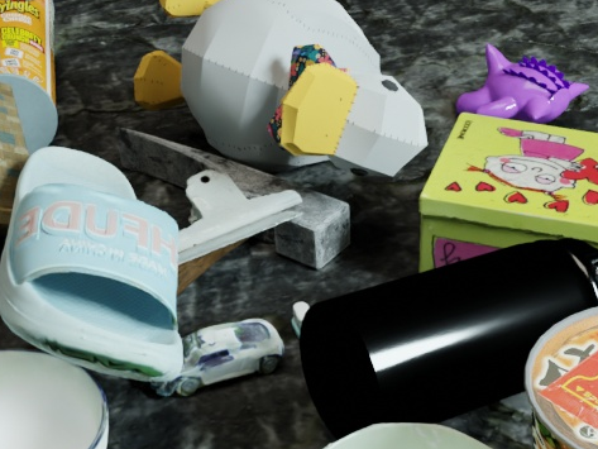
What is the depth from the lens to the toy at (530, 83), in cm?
95.0
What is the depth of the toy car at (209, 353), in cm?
73.1
